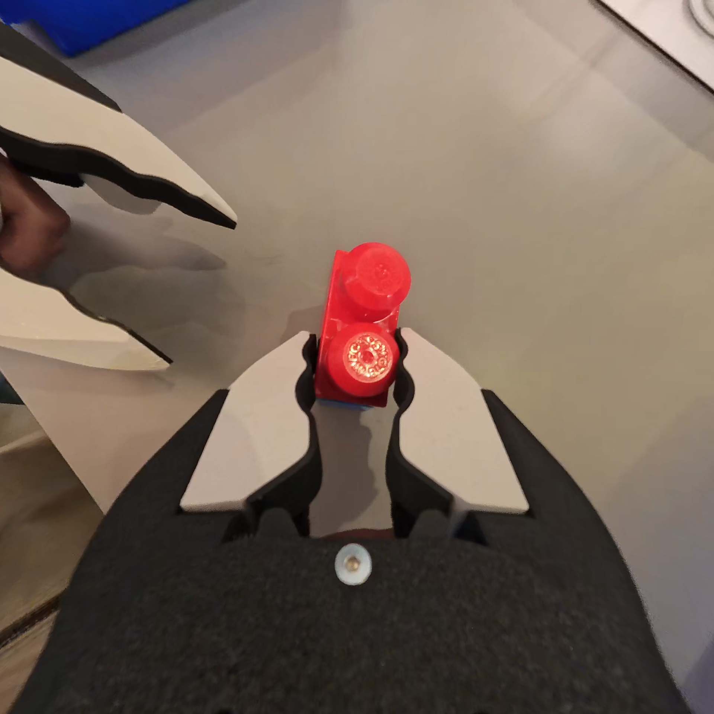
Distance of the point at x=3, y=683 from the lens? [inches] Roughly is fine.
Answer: 6 inches.
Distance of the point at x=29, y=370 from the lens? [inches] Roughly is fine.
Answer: 7 inches.
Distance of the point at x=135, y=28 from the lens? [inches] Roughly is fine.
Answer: 9 inches.
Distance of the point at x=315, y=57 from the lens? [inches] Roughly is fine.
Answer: 9 inches.
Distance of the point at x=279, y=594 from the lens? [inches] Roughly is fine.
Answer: 2 inches.
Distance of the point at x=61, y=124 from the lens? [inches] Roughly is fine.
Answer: 4 inches.
